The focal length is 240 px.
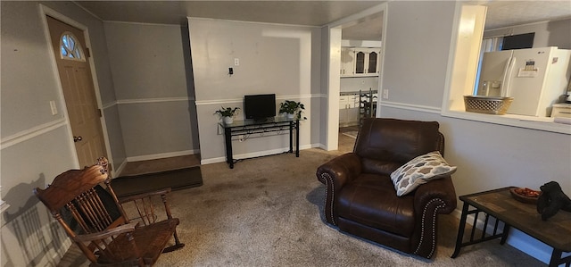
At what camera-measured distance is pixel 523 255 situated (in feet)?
6.01

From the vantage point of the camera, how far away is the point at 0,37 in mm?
1533

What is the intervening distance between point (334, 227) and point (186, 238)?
4.32ft

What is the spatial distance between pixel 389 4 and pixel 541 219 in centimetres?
243

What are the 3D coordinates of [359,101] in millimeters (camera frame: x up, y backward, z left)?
(860, -6449, -1971)

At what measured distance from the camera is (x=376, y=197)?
1.90 m

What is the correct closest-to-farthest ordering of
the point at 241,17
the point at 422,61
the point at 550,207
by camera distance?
the point at 550,207
the point at 422,61
the point at 241,17

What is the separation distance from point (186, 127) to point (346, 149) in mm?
2971

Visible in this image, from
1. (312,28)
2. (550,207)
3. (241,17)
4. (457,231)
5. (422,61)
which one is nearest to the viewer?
(550,207)

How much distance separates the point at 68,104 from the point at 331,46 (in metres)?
3.53

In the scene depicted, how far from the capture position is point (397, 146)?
235cm

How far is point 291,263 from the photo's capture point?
1.81m

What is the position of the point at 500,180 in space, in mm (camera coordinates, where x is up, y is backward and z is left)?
(-398, -2025, -1812)

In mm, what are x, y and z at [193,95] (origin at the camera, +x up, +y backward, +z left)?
(680, -4270, 1637)

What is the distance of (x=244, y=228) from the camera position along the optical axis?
2242 millimetres

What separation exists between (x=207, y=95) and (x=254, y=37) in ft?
3.88

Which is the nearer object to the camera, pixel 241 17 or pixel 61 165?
pixel 61 165

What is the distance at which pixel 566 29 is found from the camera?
3865 mm

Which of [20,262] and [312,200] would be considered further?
[312,200]

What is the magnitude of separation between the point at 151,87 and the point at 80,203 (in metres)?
2.81

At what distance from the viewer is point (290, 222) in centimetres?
232

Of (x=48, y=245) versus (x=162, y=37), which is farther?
(x=162, y=37)

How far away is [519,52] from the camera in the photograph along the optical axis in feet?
10.8
